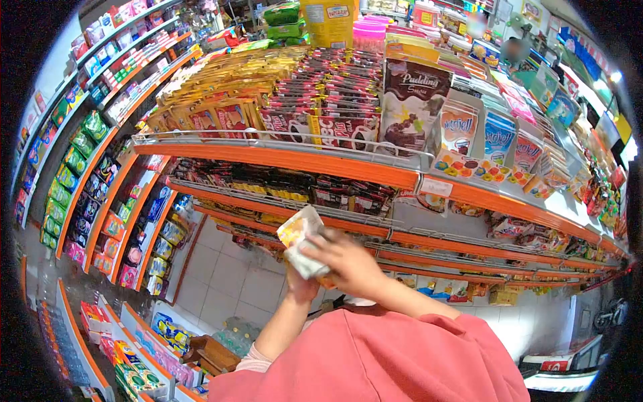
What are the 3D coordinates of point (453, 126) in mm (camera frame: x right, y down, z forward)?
(218, -138, 286)

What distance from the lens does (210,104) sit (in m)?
0.32

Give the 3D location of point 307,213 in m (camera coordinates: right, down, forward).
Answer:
(-0.040, 0.014, 0.430)

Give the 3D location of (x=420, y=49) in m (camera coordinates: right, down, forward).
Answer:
(0.161, -0.273, 0.250)

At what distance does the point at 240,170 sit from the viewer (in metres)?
0.54

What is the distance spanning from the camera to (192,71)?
19.06 inches

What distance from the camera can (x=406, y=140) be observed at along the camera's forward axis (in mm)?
296

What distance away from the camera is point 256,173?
0.53 metres

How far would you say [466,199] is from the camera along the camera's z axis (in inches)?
12.85

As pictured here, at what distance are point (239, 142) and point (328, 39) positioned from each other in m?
0.41

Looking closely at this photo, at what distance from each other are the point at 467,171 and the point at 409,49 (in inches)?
9.20

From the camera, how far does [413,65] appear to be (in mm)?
198

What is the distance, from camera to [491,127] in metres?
0.25

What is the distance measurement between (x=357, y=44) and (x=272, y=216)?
0.63 metres

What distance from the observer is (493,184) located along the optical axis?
0.964ft
